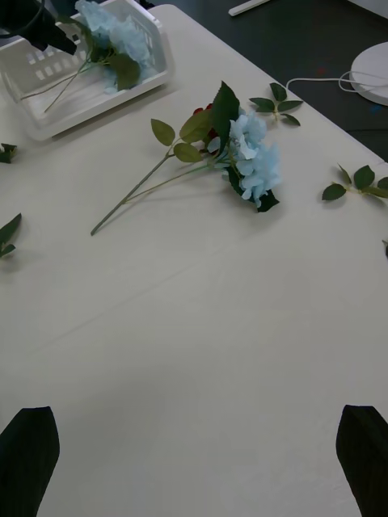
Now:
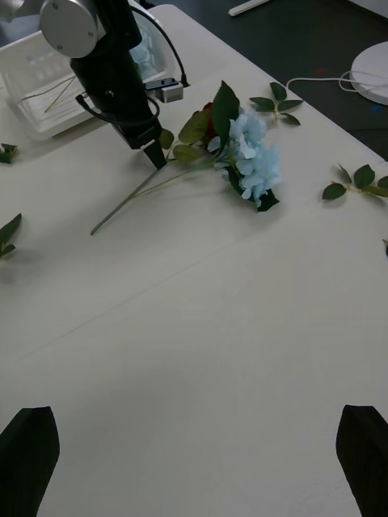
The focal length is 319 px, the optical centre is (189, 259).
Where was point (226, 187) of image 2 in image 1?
[226, 188]
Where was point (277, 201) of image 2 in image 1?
[277, 202]
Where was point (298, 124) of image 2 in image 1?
[298, 125]
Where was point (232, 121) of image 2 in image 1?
[232, 122]
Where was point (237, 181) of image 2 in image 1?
[237, 181]
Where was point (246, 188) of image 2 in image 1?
[247, 189]
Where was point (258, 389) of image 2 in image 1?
[258, 390]
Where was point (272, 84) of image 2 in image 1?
[272, 84]
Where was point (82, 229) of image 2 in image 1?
[81, 229]
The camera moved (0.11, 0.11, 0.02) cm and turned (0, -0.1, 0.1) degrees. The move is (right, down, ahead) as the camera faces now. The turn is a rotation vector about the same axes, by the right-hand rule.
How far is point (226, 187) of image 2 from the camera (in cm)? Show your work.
Same point in image 1: (226, 188)
Lens distortion: small
Corrected for the turn = (226, 188) rotated by (0, 0.1, -0.1) degrees = (226, 188)
Disparity in y = 188 - 187 = 1 px, too small to triangulate
Estimated depth ~ 57.2 cm
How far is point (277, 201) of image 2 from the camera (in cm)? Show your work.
Same point in image 1: (277, 202)
Lens distortion: small
Corrected for the turn = (277, 202) rotated by (0, 0.1, -0.1) degrees = (277, 202)
Disparity in y = 202 - 201 = 1 px, too small to triangulate
Estimated depth ~ 52.1 cm
